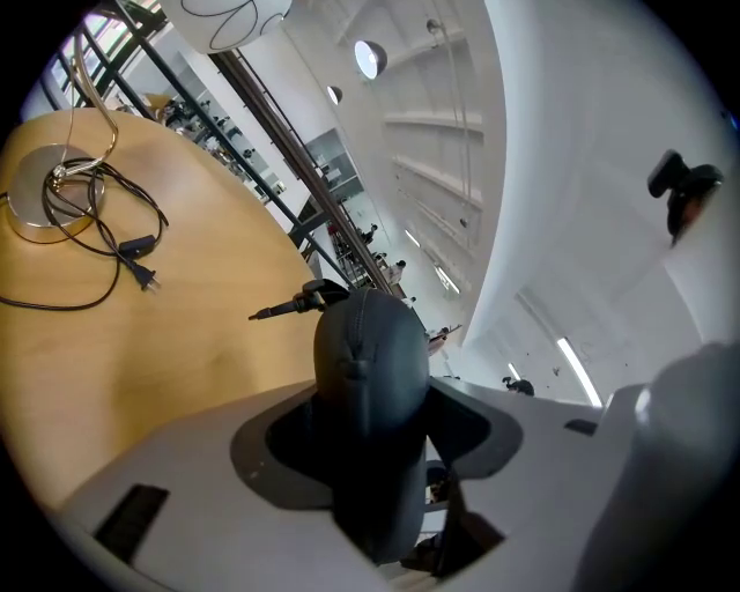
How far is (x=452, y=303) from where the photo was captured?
5535mm

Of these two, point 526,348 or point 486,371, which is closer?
point 526,348

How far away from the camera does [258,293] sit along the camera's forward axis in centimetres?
37.1

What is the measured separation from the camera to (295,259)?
660 millimetres

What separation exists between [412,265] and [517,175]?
520.1 cm

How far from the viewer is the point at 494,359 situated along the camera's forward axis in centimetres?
472.8

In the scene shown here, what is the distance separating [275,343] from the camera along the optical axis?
1.141 feet

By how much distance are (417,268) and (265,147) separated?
6.13 metres

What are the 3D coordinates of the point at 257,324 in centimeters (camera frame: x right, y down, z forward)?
(-23.9, 5.8, 32.3)

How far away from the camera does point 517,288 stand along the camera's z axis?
2.97 m

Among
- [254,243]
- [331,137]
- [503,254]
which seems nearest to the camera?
[254,243]

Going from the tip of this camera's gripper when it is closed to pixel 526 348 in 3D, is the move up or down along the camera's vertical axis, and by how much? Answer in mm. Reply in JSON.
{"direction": "down", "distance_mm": 1329}

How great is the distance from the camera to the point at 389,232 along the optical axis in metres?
6.30

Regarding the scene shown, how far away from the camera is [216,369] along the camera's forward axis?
196 mm

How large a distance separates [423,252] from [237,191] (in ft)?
20.34

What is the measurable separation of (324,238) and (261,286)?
4.85 m

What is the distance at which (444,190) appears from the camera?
3.60 m

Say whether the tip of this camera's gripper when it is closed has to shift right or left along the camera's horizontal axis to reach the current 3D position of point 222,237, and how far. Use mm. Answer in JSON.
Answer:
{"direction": "left", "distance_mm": 354}

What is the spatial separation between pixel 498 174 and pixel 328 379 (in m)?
1.64

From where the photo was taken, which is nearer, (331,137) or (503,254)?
(503,254)

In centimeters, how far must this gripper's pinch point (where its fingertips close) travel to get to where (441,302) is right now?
605.5

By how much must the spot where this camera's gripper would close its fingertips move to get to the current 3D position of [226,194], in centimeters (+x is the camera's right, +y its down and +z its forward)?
(-43.4, -35.1, 26.8)

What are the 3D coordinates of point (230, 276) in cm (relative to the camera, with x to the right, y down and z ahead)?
(-29.5, -4.1, 30.5)

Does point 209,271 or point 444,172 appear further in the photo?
point 444,172

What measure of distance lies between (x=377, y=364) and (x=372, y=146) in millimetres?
6430

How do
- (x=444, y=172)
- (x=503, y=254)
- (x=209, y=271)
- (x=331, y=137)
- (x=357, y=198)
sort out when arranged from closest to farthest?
(x=209, y=271), (x=503, y=254), (x=444, y=172), (x=331, y=137), (x=357, y=198)

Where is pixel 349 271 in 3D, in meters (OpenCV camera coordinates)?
(-0.617, -0.702, 4.755)
